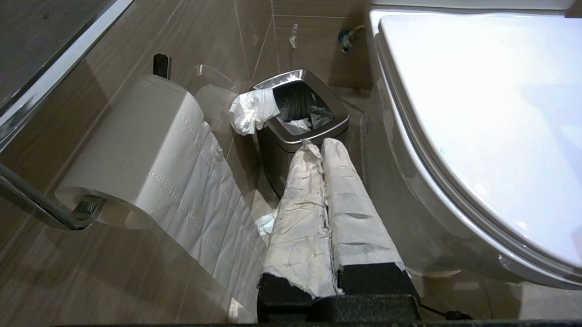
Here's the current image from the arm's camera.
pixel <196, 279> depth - 514 mm
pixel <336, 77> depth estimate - 1139 mm
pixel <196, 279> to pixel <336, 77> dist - 891 mm
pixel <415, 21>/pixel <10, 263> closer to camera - pixel <10, 263>
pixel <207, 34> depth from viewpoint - 470 mm
